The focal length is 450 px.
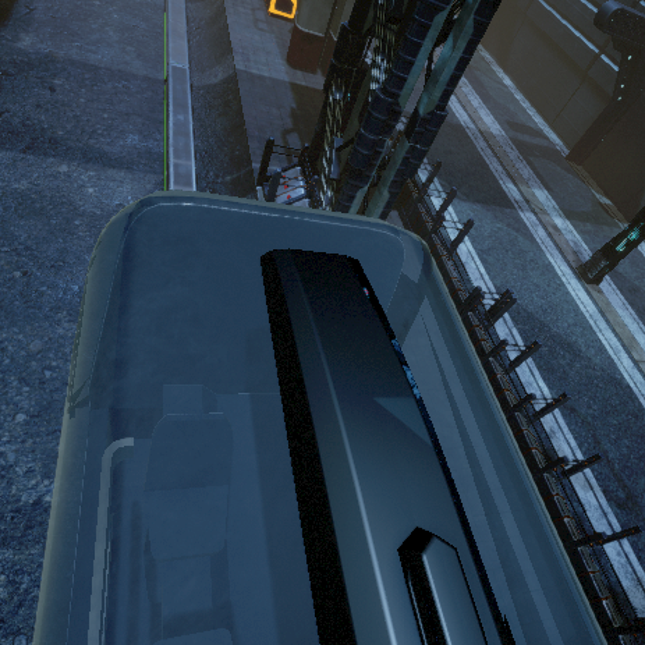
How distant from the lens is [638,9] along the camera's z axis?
17.9 metres

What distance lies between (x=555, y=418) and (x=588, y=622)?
4.02 metres

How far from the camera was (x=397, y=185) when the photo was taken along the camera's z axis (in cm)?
912

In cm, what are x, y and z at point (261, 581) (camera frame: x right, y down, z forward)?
(-44, 184, 302)

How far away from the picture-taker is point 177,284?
3.27 metres

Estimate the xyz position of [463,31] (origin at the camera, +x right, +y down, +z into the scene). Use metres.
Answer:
(2.11, -4.36, 7.09)

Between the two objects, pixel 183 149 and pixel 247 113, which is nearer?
pixel 183 149

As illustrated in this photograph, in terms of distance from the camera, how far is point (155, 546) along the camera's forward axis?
8.34 ft

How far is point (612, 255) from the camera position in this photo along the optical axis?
12.9 metres

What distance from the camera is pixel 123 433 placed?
17.0ft

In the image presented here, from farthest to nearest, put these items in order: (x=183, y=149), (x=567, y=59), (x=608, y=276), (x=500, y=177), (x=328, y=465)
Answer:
(x=567, y=59)
(x=500, y=177)
(x=608, y=276)
(x=183, y=149)
(x=328, y=465)

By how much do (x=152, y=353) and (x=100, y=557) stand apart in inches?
70.1

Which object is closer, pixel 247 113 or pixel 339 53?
pixel 339 53

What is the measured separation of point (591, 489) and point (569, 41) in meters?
20.5

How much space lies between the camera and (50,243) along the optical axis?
9.62 metres

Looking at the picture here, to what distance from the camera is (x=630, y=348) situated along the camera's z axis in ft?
39.7

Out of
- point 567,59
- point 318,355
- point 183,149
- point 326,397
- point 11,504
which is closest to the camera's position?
point 326,397

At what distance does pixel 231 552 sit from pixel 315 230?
2.36 metres

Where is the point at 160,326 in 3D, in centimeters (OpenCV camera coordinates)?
(-131, 5, 360)

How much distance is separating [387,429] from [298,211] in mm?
1851

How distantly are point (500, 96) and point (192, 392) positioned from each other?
76.5ft

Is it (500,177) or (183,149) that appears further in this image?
(500,177)

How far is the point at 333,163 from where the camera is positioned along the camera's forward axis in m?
9.72
